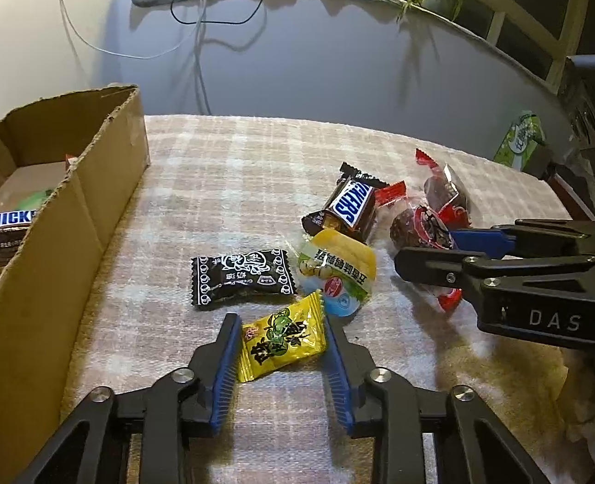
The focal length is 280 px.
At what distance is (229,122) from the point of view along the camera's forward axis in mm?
248

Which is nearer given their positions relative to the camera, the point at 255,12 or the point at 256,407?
the point at 256,407

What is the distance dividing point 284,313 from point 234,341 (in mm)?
29

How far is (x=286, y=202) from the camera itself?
0.611ft

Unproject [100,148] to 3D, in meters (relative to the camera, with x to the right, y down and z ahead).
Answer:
(-0.095, -0.047, 0.108)

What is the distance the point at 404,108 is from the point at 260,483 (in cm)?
78.8

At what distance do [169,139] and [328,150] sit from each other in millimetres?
140

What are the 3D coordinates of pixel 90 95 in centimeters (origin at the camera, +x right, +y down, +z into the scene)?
(-15.2, -11.2, 14.8)

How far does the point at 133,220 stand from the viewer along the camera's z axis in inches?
6.05

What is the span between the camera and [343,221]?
0.513 ft

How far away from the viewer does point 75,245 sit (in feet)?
0.320

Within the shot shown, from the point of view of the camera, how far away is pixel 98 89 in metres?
0.148

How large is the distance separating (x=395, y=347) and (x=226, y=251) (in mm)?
103

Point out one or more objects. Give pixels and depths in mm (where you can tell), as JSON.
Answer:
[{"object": "green carton", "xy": [520, 139]}, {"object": "cardboard box", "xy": [57, 238], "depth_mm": 81}, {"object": "yellow-and-white jelly cup", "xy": [338, 275], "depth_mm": 133}, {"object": "small yellow candy packet", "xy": [282, 341], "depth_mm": 113}, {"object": "black candy packet", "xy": [241, 276], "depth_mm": 131}]

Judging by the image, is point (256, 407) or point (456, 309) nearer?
point (256, 407)

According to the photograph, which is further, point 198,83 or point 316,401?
point 198,83

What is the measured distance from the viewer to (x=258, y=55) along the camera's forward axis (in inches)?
20.90

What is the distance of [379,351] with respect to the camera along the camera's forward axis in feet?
0.420
